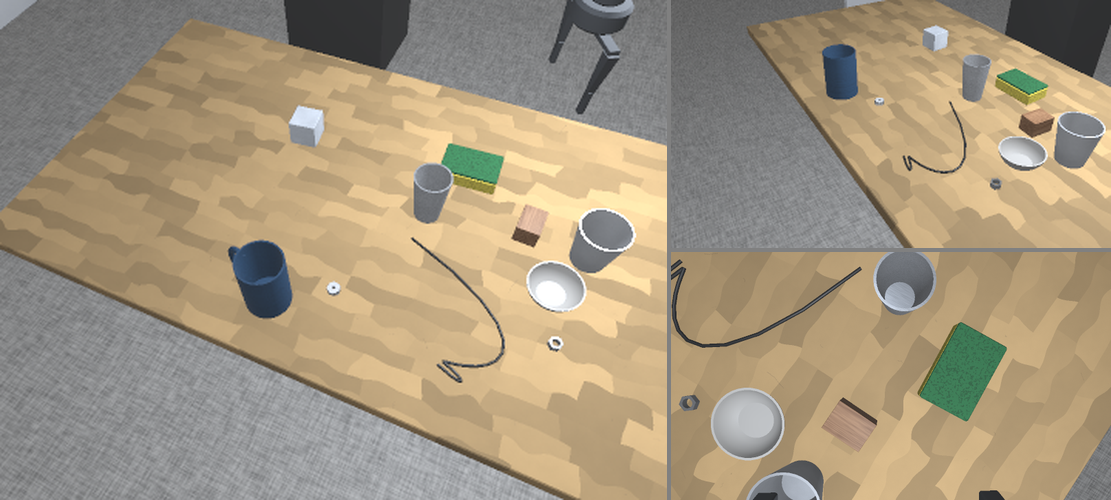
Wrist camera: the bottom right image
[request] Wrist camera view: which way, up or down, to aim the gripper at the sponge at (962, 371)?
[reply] Judging by the wrist camera, the tool tip reaches alignment with the sponge at (962, 371) by moving up.
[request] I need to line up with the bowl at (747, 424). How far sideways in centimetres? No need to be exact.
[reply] To line the gripper up with the bowl at (747, 424), it needs to move 18 cm left.
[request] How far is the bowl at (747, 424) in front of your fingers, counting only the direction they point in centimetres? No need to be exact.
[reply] Moving straight along its axis, the tool tip reaches the level of the bowl at (747, 424) after 29 cm.
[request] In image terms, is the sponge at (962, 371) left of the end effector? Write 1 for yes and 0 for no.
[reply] 0
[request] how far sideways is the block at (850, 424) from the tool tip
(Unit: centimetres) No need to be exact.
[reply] The side offset from the fingertips to the block at (850, 424) works out to 4 cm left.
